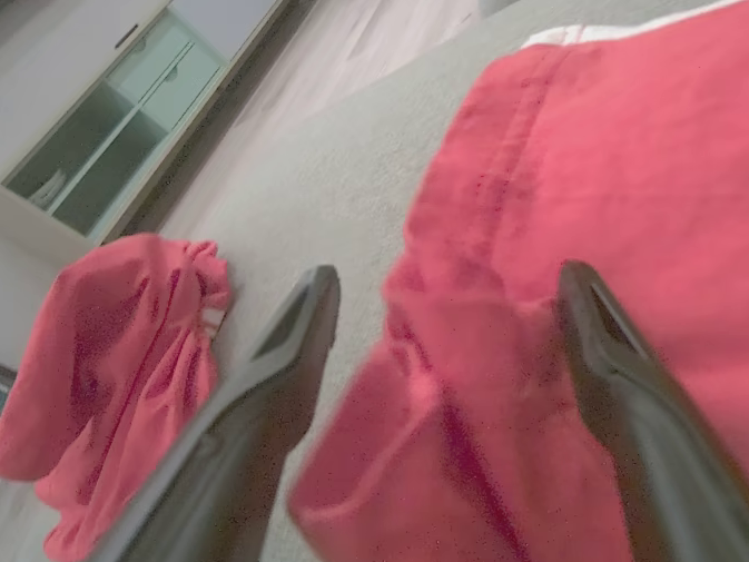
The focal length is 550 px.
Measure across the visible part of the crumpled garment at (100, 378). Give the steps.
True size: about 16.2 cm
Opposite edges: (24, 482), (202, 241)
Apparent size = sqrt((202 - 24)^2 + (482 - 241)^2) = 300 px
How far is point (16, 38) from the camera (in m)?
2.054
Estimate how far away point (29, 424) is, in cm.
25.0
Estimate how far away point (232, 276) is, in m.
0.368
